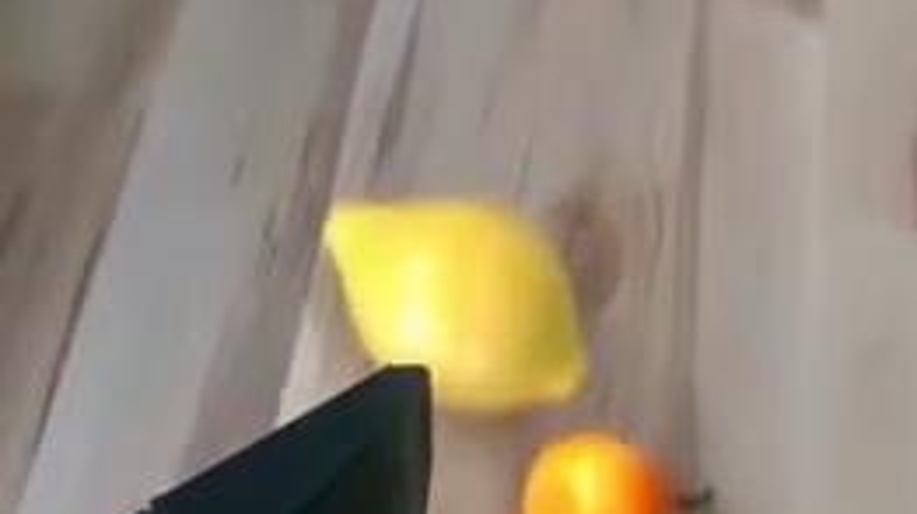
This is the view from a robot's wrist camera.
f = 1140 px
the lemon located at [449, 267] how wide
That'd be about 4.8cm.
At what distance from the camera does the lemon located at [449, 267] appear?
I'd say 23.5cm.
